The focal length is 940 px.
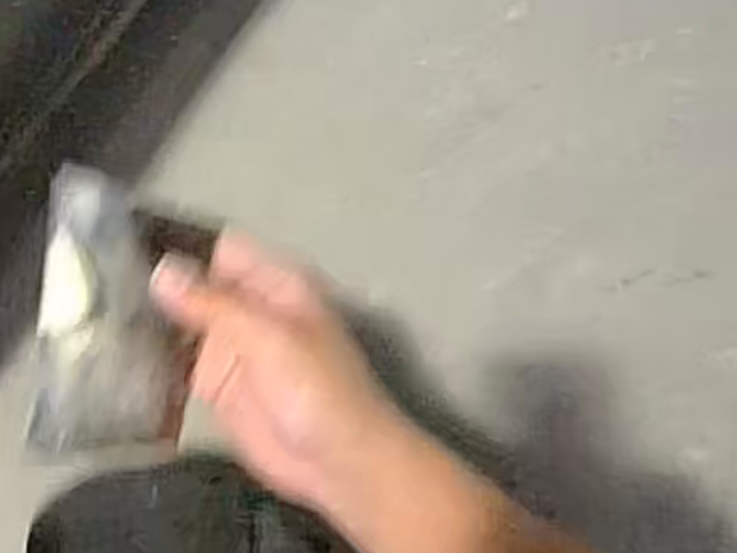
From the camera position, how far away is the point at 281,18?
3.640 feet

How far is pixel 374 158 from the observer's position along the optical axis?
43.42 inches

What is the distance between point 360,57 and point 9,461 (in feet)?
1.957

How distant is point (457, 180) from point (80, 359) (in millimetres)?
729

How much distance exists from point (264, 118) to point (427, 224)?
22.7cm

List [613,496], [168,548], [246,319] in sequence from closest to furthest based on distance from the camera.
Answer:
[246,319], [168,548], [613,496]

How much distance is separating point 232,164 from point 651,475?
21.75 inches

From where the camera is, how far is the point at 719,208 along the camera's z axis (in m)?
1.012

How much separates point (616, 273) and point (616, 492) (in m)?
0.222

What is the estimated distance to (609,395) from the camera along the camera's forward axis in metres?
1.000

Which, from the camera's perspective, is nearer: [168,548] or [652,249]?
[168,548]

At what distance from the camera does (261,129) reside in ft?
3.587

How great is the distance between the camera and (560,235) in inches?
40.60

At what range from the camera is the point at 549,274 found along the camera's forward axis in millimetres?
1033

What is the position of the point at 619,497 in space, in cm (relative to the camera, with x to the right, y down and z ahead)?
(24.9, 22.2, 99.1)

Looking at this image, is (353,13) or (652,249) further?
(353,13)

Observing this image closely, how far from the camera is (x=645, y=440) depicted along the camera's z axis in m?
0.981

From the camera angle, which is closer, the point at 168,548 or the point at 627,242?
the point at 168,548

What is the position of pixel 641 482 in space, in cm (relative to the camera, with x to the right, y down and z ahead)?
(26.8, 20.4, 98.1)

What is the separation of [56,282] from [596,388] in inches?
28.74

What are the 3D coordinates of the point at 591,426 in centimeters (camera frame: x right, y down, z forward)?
(22.7, 15.4, 101.1)

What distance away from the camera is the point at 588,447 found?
1011mm

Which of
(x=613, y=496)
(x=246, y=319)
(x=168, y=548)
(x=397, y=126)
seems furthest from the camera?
(x=397, y=126)
